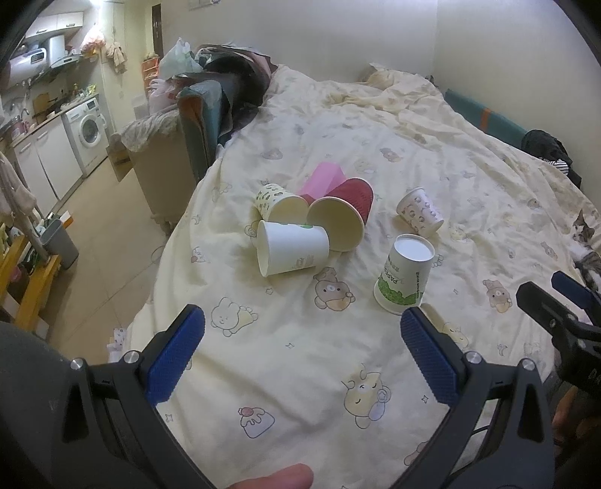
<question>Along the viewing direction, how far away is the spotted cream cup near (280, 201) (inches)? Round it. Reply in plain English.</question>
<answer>The distance between the lens and the spotted cream cup near (280, 201) is 12 inches.</answer>
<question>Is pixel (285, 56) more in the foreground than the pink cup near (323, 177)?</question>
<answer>No</answer>
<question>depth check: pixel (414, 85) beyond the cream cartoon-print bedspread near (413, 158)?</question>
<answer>Yes</answer>
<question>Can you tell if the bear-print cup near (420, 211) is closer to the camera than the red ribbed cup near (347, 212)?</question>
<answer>No</answer>
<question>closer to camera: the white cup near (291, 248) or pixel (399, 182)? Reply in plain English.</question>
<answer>The white cup near (291, 248) and pixel (399, 182) differ in depth, and the closer of them is the white cup near (291, 248).</answer>
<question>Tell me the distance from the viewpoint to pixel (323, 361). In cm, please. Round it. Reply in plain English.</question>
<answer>Pixel (323, 361) is at a depth of 20 centimetres.</answer>
